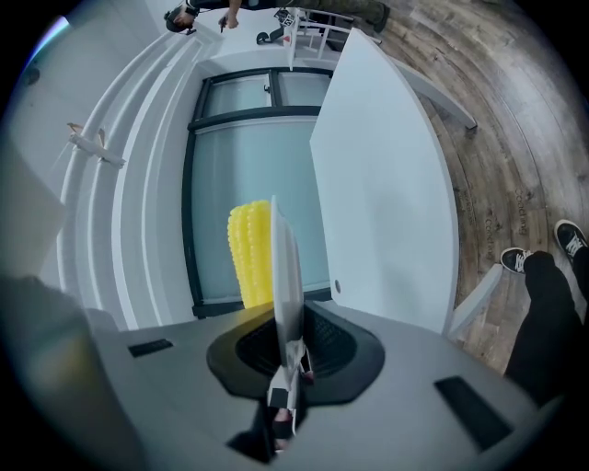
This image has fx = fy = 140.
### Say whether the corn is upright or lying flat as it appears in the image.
It appears upright in the image.

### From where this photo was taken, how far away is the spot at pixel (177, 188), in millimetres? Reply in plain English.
Depth: 836 mm.

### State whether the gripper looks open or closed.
It looks closed.

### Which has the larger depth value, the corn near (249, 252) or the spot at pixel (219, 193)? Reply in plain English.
I think the spot at pixel (219, 193).

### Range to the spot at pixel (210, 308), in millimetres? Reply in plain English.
856 mm or so.

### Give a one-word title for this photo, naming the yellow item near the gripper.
Corn

